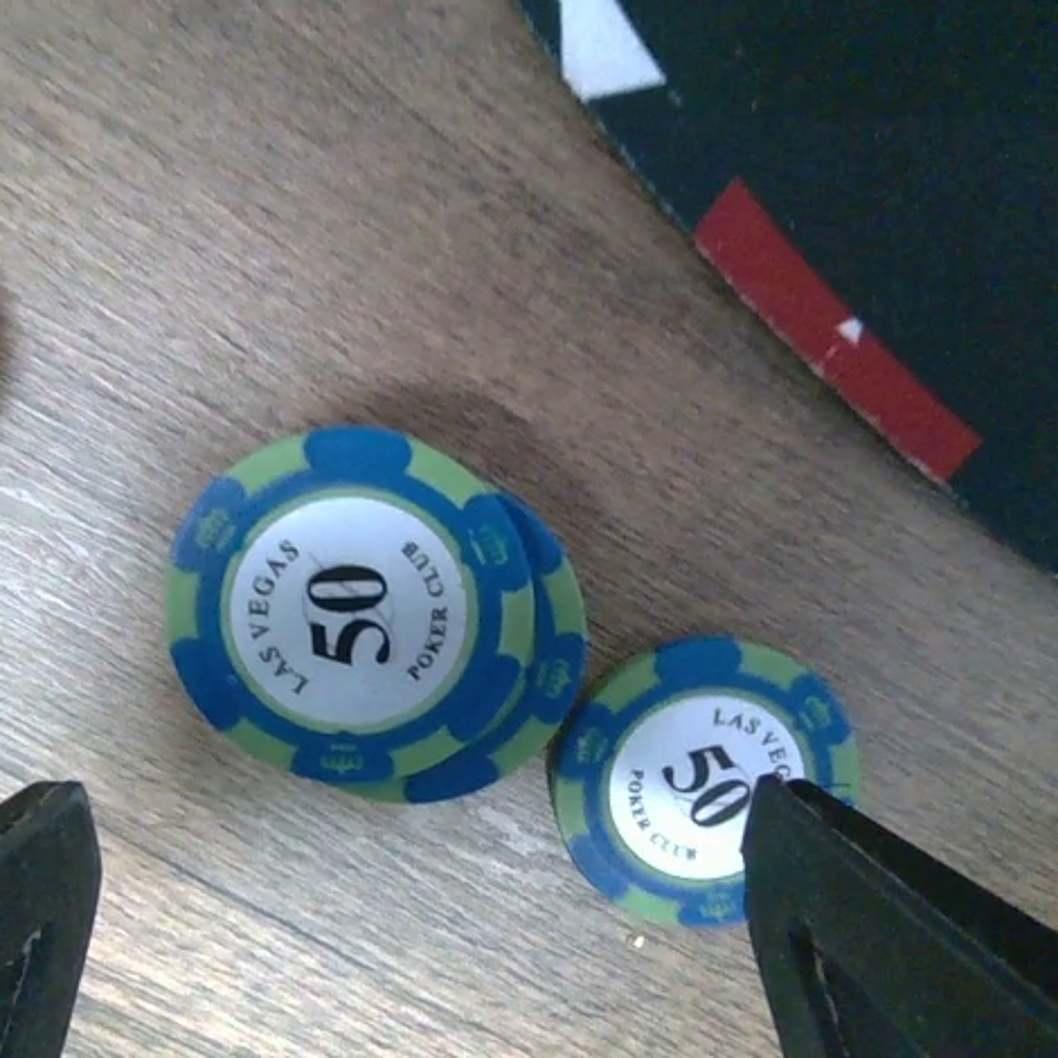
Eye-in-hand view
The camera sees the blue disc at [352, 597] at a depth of 4 inches.
